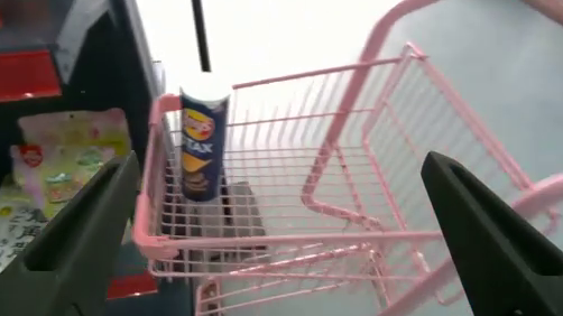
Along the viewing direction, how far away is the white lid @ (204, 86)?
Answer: About 47.4 centimeters.
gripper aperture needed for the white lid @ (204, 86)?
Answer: It measures about 6.1 centimeters.
